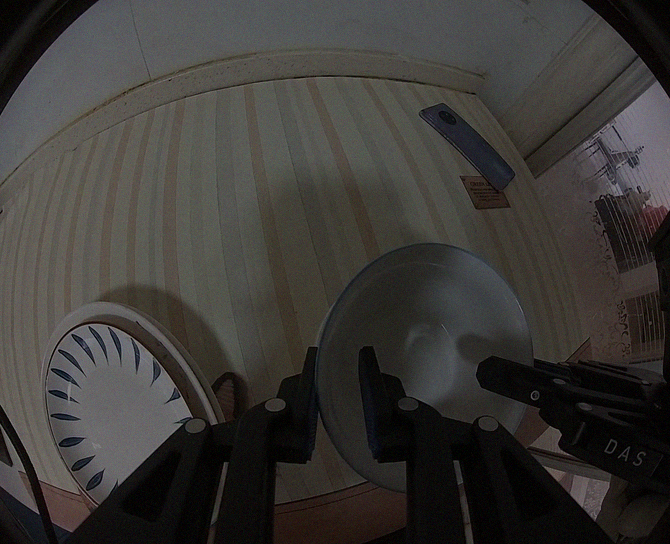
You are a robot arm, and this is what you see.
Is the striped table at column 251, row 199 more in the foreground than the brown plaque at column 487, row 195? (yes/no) Yes
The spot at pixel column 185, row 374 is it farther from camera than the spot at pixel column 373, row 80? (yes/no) No
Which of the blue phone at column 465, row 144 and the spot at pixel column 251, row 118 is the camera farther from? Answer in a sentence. The blue phone at column 465, row 144 sits farther back.
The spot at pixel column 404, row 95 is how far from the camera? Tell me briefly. 31.6 cm from the camera.
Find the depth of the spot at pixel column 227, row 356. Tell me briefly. Roughly 18.6 cm from the viewpoint.
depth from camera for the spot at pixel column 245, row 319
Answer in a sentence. I'd say 19.7 cm.
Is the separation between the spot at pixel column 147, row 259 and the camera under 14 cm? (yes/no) No
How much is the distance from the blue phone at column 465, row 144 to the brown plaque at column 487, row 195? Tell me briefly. 8.3 cm or so.
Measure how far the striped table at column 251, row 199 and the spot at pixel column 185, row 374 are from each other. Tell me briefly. roughly 16.0 cm
